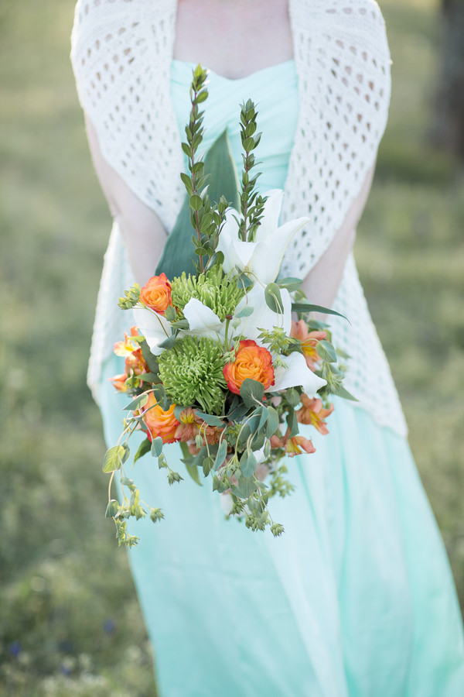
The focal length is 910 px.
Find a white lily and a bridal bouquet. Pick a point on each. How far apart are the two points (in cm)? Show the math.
White lily: at (264, 245), depth ~ 100.9 cm
Bridal bouquet: at (223, 341), depth ~ 103.6 cm
Difference across the image ~ 11.6 cm
Depth difference = 103.6 - 100.9 = 2.7 cm
Distance = sqrt(difference across the image**2 + depth difference**2) = sqrt(11.6**2 + 2.7**2) = 11.9 cm
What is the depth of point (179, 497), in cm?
143.6
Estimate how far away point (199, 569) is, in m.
1.452
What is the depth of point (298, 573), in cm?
131.8
